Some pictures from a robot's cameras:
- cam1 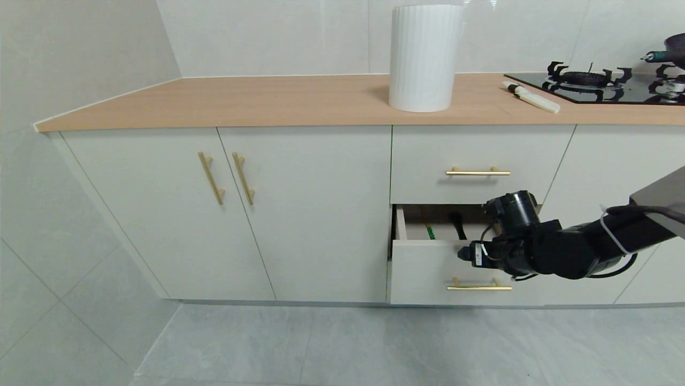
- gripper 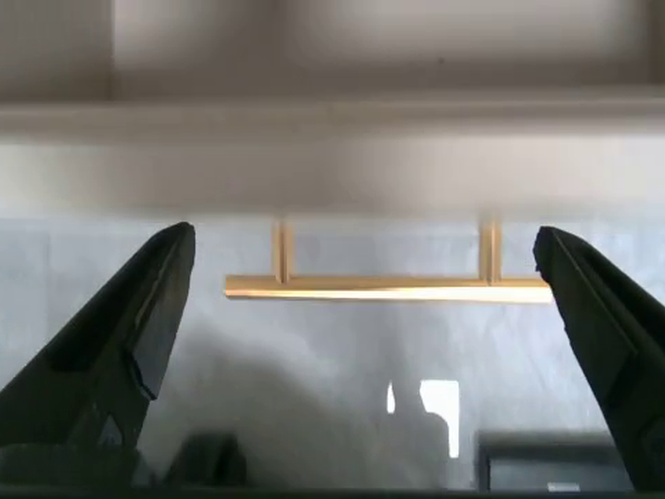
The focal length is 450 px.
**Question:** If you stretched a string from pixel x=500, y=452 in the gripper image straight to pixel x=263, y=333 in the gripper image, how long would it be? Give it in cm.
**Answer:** 38.6cm

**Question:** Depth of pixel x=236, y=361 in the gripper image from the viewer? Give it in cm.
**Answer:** 68.8cm

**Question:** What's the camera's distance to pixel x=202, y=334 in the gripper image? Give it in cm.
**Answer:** 69.5cm

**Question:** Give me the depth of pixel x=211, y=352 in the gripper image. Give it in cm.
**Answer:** 69.2cm

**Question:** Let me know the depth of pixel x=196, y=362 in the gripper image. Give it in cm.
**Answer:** 69.6cm

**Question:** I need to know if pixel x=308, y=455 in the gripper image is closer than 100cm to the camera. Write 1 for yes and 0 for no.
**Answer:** 1

